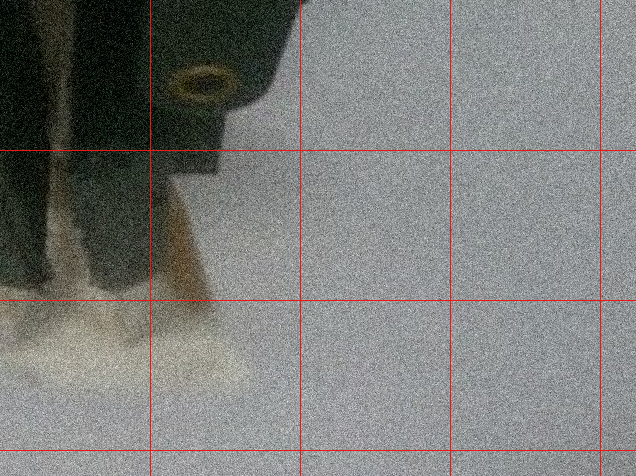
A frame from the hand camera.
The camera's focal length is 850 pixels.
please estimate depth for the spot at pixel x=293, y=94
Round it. 13 centimetres
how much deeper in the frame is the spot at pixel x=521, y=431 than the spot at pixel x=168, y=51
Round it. 12 centimetres
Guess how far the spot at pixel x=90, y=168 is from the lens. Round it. 8 centimetres
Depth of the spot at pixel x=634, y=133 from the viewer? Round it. 14 centimetres
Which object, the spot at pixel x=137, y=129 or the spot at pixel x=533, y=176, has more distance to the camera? the spot at pixel x=533, y=176
